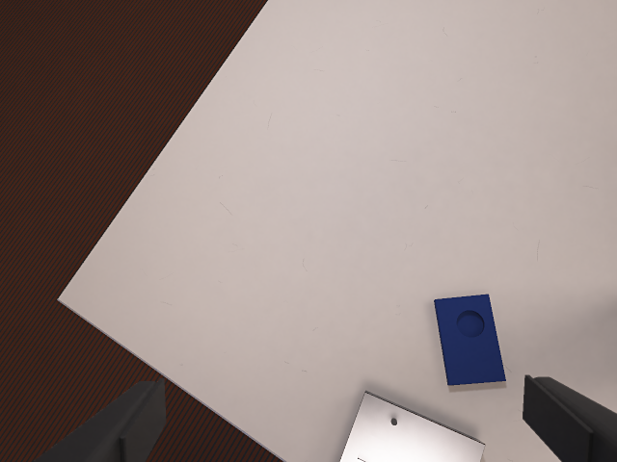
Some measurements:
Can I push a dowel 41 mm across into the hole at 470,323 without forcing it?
no
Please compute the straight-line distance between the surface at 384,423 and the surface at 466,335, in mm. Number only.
104
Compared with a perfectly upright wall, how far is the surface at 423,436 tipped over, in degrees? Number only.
90
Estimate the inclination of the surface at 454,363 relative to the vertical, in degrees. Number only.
90
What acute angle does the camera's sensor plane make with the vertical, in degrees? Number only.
71
